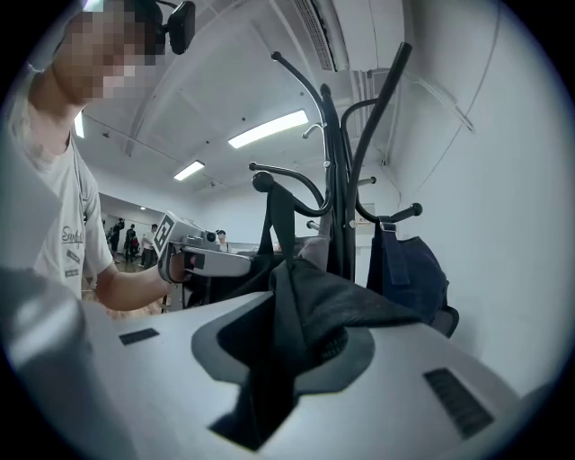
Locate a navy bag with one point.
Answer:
[409, 270]

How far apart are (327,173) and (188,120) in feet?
10.31

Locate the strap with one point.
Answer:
(274, 225)

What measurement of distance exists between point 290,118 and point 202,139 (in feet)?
6.90

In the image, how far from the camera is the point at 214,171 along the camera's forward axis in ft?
10.44

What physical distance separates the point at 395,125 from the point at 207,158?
377.2 cm

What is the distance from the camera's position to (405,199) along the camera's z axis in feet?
5.68

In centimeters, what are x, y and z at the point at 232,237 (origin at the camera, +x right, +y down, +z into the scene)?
(-141.4, 26.4, 332.3)

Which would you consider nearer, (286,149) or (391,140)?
(391,140)

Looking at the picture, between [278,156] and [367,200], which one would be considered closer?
[367,200]

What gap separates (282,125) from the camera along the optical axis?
1469mm

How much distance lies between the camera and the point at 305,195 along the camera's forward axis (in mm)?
2695

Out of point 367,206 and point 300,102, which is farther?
point 367,206

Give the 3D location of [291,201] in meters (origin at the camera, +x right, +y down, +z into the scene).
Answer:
(0.004, -0.025, 0.129)

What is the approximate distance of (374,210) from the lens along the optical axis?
214.9cm

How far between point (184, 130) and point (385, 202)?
4.12 meters

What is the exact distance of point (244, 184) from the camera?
3.48 m

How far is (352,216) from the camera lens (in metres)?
0.18

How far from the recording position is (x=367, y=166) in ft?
7.59

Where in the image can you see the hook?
[261,181]
